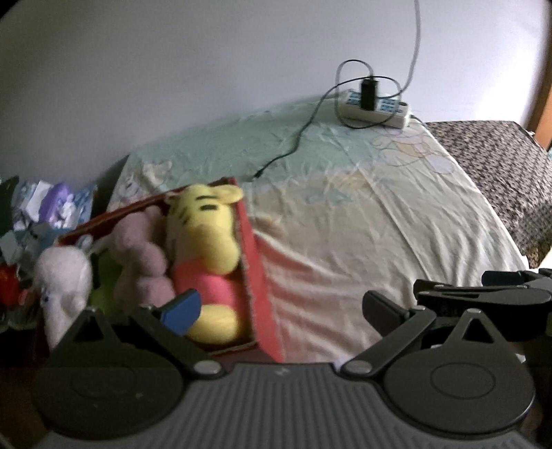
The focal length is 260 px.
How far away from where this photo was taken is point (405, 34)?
48.3 cm

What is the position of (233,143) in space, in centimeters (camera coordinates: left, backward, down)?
(11.5, -55.0, -19.5)

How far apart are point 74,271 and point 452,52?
39.23 inches

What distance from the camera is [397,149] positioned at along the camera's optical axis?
468mm

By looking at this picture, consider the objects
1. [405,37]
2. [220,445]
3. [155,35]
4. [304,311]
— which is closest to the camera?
[220,445]

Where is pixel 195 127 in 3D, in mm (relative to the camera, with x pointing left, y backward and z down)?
(238, -620, -274)

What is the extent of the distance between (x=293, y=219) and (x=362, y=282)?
14.3 centimetres

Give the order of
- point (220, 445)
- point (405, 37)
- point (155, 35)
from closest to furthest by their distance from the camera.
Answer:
point (220, 445) < point (155, 35) < point (405, 37)

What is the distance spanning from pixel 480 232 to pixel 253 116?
570mm

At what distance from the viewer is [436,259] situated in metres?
0.320

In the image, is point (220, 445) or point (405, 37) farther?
point (405, 37)

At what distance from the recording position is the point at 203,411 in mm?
43

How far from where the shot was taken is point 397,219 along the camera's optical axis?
0.371 meters

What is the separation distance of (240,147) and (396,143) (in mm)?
336

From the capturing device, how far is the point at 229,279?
8.23 inches

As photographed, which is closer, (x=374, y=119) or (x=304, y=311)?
(x=304, y=311)

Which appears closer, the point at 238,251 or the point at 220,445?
the point at 220,445

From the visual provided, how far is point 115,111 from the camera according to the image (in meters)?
0.512

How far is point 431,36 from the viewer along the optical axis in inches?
19.07

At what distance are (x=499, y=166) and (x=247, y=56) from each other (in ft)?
2.620

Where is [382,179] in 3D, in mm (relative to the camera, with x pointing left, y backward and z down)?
(-174, -425, -90)

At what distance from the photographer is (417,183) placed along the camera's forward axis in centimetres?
41.0
